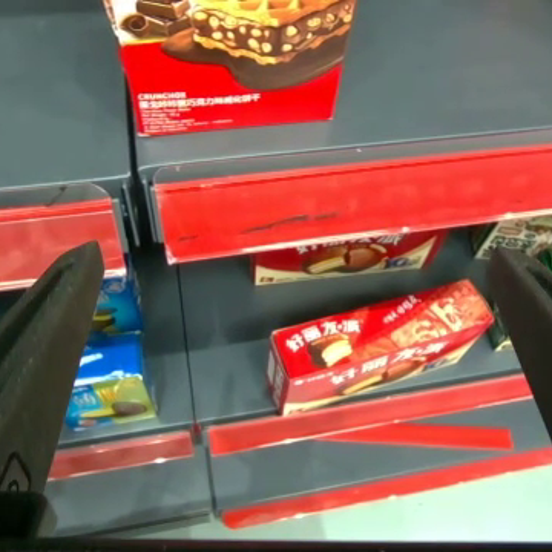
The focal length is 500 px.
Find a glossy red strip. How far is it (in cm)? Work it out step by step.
Pixel: (232, 215)
Endpoints: (454, 154), (462, 225)
Size in the image = √((462 − 454)² + (225 − 154)²) = 71 px
Actual size ≈ 3.5 cm
Depth = focal length × actual size ÷ size in the image = 500 × 3.5 ÷ 71 = 24.6 cm
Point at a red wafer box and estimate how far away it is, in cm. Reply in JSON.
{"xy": [359, 350], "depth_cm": 47.8}
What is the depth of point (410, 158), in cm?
23.4
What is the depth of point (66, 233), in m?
0.22
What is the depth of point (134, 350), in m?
0.45
